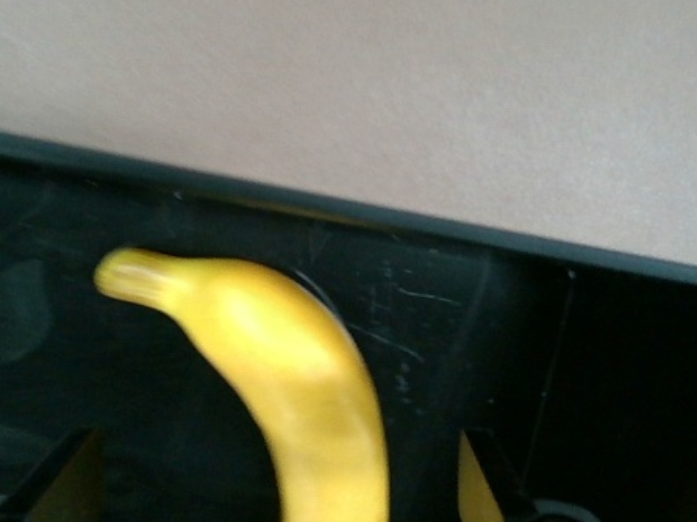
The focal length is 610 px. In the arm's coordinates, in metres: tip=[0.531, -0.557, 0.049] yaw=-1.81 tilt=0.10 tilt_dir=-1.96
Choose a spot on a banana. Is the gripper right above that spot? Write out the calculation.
Banana: at (314, 432)
Spot straight below the gripper: (279, 436)
Offset right in the image ≈ 0.010 m
Offset up in the image ≈ 0.001 m
Image right, in the arm's axes = (cos(yaw), sin(yaw)) = (cos(-1.81), sin(-1.81)) = (-0.237, -0.972)
Image up, in the arm's axes = (-sin(yaw), cos(yaw)) = (0.972, -0.237)
Move = offset right * image right + offset up * image up = 0.010 * (-0.237, -0.972) + 0.001 * (0.972, -0.237) = (-0.001, -0.010) m
Target = tip + move = (0.531, -0.557) + (-0.001, -0.010) = (0.530, -0.567) m
Distance to move = sqrt((-0.001)^2 + (-0.010)^2) = 0.010 m
Lined up (within 0.02 m)? 0.010 < 0.02, so yes
